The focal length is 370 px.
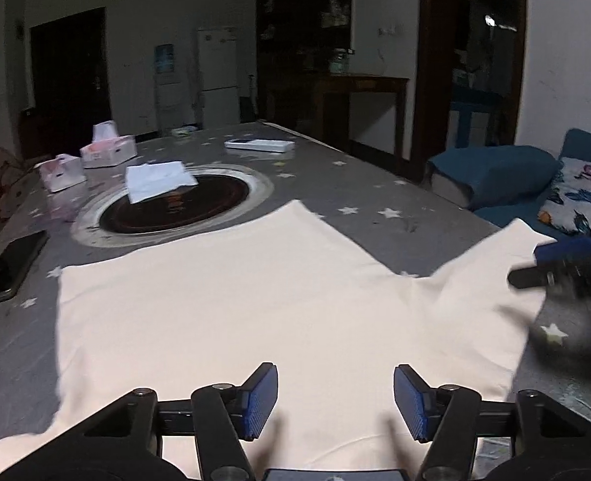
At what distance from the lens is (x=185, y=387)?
0.204 meters

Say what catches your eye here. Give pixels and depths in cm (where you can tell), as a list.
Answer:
- round sunken hotplate (175, 206): 51.0 cm
- grey star-patterned table (373, 184): 53.8 cm
- dark phone (9, 269)
- white remote (261, 145): 74.3 cm

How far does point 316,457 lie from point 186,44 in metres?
5.041

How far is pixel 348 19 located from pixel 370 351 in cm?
342.8

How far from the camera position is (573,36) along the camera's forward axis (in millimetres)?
1173

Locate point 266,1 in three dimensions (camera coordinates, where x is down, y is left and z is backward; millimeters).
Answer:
(-3202, 479, -4095)

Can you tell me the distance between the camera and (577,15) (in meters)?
1.110

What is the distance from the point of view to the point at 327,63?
3334mm

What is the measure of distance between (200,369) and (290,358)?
59mm

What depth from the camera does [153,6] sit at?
3738 mm

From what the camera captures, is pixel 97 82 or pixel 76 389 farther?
pixel 97 82

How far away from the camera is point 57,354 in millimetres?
238

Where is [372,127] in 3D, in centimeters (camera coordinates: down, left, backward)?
(-95.2, -62.0, -288.6)

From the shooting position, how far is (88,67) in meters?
3.744

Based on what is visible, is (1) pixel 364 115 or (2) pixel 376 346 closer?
(2) pixel 376 346

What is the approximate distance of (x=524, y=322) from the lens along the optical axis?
239 millimetres

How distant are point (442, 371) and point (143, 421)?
0.182 metres

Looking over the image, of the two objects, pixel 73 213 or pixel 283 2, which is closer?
pixel 73 213
